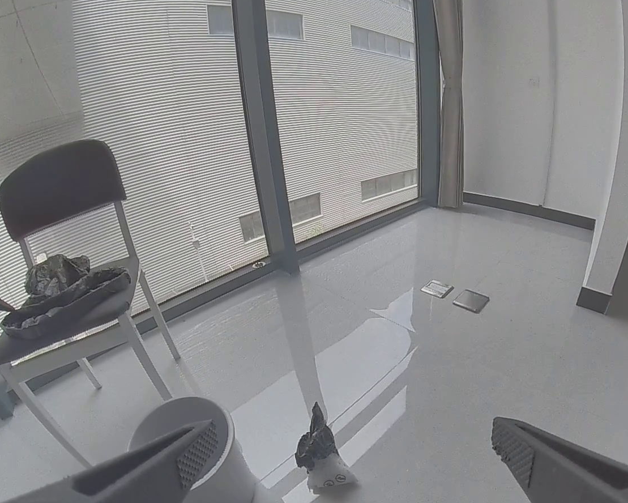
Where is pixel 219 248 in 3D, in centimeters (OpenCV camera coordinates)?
(-47.4, -1.7, 145.1)

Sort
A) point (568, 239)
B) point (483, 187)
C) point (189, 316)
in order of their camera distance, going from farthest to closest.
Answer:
1. point (483, 187)
2. point (568, 239)
3. point (189, 316)

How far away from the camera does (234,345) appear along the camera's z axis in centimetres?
106.5

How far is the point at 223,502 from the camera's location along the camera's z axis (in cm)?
44.4

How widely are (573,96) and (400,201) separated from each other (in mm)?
1579

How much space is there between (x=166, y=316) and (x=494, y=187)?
253.5 cm

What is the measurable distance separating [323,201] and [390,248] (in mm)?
501

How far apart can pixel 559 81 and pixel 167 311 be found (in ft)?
9.329

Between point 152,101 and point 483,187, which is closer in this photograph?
point 152,101

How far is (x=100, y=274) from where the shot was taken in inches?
24.87

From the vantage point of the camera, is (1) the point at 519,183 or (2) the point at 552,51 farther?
(1) the point at 519,183

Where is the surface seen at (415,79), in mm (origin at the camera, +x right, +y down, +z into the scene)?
(772, -1390, 2070)

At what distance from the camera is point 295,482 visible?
566 mm

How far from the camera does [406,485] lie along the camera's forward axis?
20.28 inches

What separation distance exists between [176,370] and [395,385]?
0.769m

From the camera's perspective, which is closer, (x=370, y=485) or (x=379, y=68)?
(x=370, y=485)

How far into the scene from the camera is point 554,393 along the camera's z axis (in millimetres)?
621

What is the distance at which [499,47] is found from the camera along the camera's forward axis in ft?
5.672

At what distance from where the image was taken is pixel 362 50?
168.1 centimetres

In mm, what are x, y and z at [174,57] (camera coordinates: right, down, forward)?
(-612, -833, 1093)

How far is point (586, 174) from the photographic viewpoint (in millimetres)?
1583

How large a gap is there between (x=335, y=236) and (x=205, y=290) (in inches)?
32.83

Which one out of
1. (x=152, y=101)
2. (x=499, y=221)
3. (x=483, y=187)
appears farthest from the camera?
(x=483, y=187)
